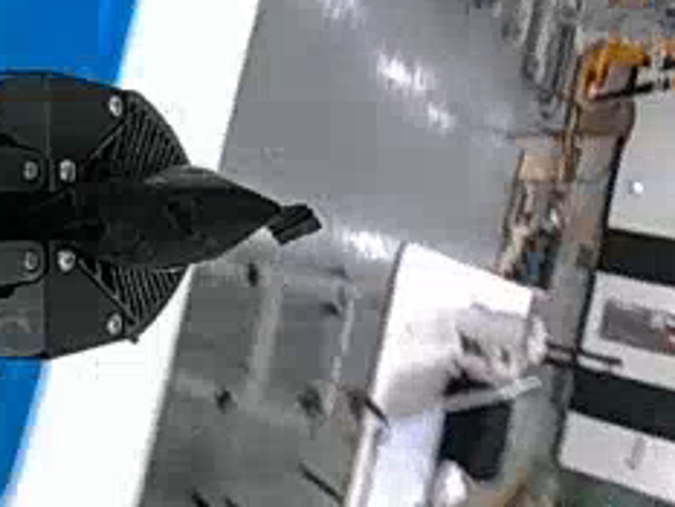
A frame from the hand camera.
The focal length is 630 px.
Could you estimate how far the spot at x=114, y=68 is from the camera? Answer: 0.34 m.
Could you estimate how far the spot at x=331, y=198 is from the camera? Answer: 2.28 m.
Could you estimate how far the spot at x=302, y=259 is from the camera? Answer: 2.20 m.
